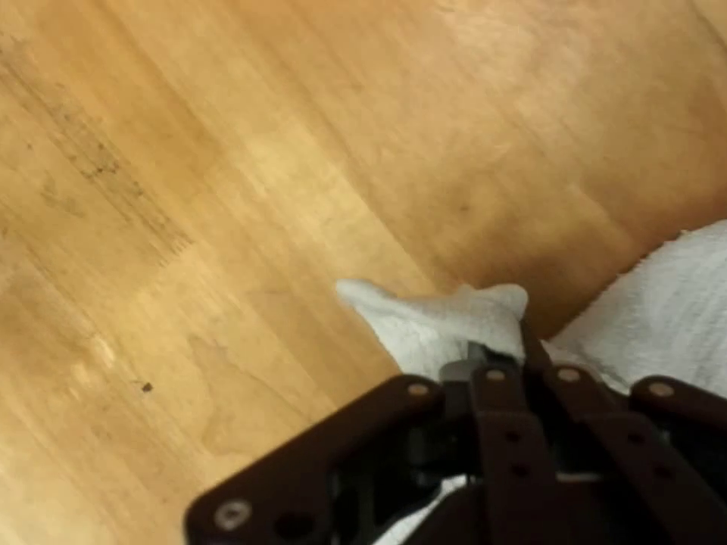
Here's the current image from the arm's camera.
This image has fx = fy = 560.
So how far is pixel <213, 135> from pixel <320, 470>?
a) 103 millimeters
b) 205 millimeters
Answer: b
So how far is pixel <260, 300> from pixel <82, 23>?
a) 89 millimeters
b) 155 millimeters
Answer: b
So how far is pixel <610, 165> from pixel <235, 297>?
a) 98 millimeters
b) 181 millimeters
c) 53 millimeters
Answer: b
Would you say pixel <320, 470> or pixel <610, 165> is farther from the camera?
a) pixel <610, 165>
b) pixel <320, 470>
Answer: a
